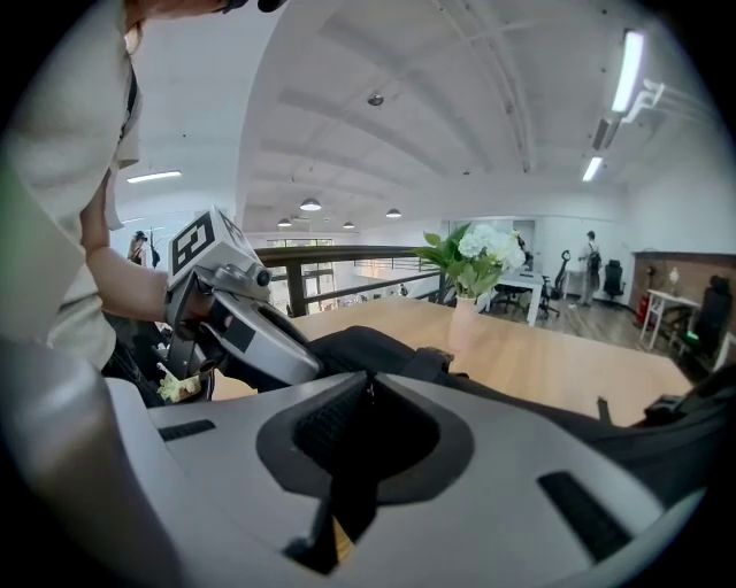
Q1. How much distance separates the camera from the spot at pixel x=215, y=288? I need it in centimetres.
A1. 11.1 centimetres

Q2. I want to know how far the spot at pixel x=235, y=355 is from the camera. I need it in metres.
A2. 0.102 metres

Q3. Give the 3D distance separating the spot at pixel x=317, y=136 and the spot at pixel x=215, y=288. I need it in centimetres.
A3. 430.8 centimetres

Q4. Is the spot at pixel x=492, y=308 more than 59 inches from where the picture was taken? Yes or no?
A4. yes

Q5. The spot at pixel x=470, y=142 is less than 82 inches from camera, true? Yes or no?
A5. no

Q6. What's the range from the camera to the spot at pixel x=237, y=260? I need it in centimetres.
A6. 13.6 centimetres

